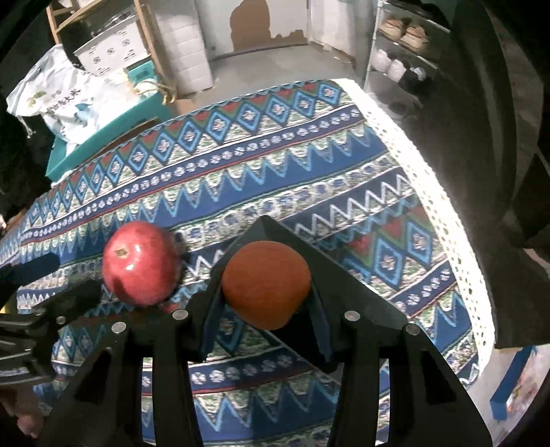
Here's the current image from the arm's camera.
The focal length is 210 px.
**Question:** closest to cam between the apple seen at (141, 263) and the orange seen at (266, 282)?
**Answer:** The orange.

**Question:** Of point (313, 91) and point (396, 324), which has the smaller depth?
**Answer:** Point (396, 324).

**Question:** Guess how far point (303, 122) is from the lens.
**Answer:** 224 mm.

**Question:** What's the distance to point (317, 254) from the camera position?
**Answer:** 163 mm.

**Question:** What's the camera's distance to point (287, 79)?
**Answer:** 926 mm.

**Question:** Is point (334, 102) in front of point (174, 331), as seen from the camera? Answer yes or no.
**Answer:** No.

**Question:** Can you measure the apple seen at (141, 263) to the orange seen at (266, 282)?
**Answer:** 101 mm.

